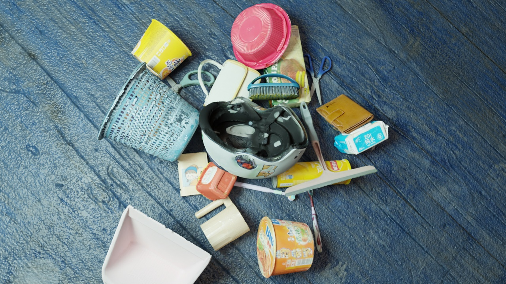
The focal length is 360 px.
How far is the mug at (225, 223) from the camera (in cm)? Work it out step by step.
Edge pixels: (210, 202), (233, 240)
Real size parallel to the image plane ≈ 11.7 cm
Apparent size = √((233 − 210)² + (240 − 202)²) = 44 px
Depth = focal length × real size ÷ apparent size = 360 × 11.7 ÷ 44 = 95.7 cm
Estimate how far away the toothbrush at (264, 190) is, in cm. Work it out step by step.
Edge pixels: (235, 182), (295, 198)
Real size parallel to the image plane ≈ 17.3 cm
Apparent size = √((295 − 235)² + (198 − 182)²) = 62 px
Depth = focal length × real size ÷ apparent size = 360 × 17.3 ÷ 62 = 100.5 cm
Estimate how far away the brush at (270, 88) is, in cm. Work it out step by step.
Edge pixels: (247, 86), (299, 86)
Real size parallel to the image plane ≈ 14.1 cm
Apparent size = 299 − 247 = 52 px
Depth = focal length × real size ÷ apparent size = 360 × 14.1 ÷ 52 = 97.6 cm
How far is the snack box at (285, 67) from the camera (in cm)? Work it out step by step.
Edge pixels: (293, 25), (307, 103)
Real size parallel to the image plane ≈ 23.4 cm
Apparent size = √((307 − 293)² + (103 − 25)²) = 79 px
Depth = focal length × real size ÷ apparent size = 360 × 23.4 ÷ 79 = 106.6 cm
